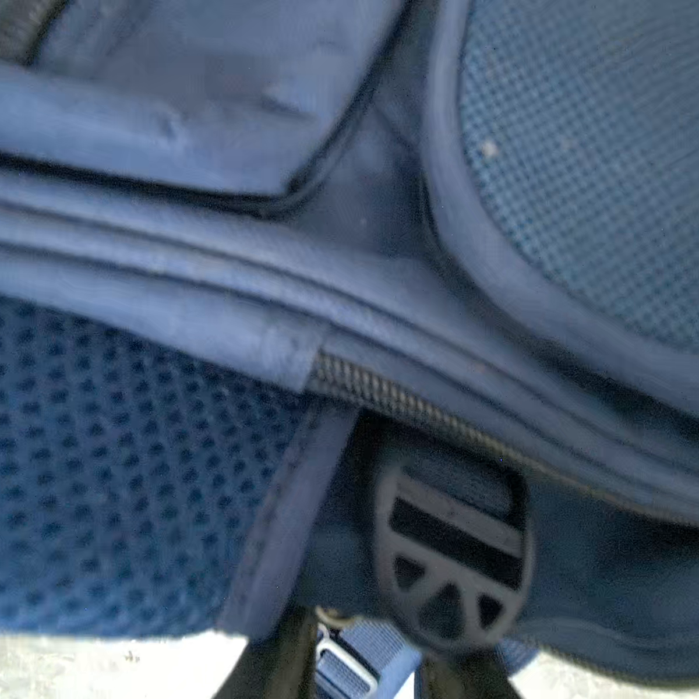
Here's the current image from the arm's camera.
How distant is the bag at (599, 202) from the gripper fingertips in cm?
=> 8.7 centimetres
